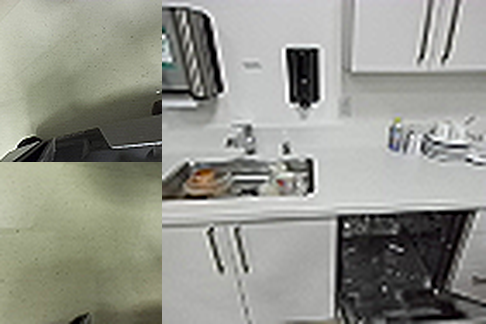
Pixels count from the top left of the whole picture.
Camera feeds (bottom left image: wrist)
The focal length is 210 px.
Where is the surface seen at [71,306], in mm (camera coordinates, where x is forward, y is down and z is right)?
(674, 192, -25)

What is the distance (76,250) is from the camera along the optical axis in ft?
2.459

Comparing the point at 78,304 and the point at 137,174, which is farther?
the point at 137,174

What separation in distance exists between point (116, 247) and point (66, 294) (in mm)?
261

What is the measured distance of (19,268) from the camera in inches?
26.07

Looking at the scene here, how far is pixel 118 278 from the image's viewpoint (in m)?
0.771

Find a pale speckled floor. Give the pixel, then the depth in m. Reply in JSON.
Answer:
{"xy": [43, 228], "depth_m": 0.733}

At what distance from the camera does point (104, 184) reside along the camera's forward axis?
36.11 inches

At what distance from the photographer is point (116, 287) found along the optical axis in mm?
753

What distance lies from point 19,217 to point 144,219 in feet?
1.720

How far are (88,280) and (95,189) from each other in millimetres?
386

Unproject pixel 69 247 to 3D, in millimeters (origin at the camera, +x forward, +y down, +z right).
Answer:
(744, 15, -37)

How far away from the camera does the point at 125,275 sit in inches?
30.91

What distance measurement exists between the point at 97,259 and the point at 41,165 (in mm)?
408

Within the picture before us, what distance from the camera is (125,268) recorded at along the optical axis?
31.37 inches

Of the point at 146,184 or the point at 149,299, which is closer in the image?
the point at 149,299

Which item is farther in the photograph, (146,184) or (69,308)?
(146,184)

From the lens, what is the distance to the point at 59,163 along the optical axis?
860 mm
